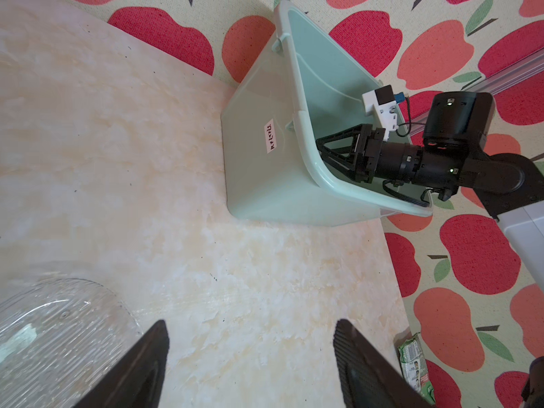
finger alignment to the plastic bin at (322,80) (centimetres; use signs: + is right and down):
(+13.2, -8.4)
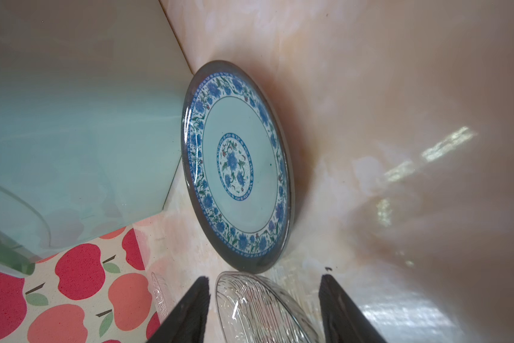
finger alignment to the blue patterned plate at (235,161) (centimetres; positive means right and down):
(-2.1, -1.9)
